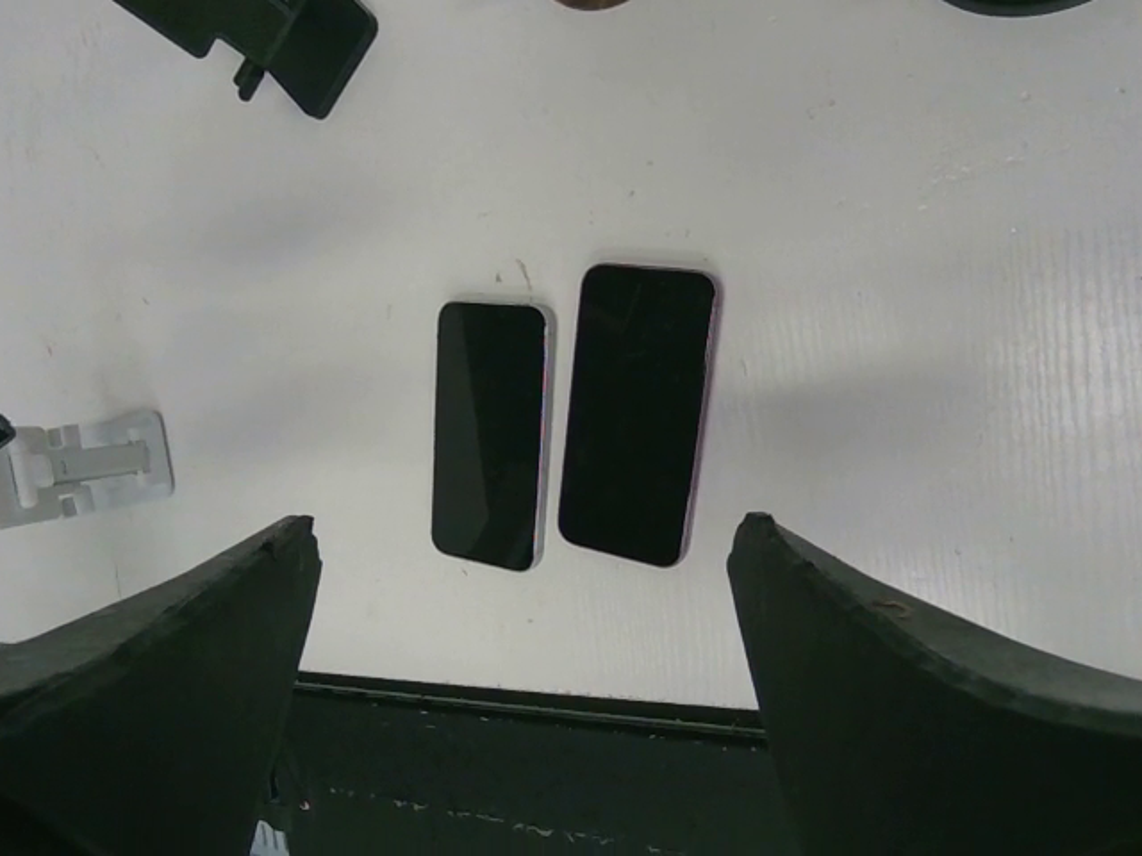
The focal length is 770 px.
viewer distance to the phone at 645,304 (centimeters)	37.6
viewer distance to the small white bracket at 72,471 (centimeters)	51.3
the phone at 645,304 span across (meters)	0.068
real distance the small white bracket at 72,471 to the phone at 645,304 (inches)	15.7
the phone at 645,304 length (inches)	5.8
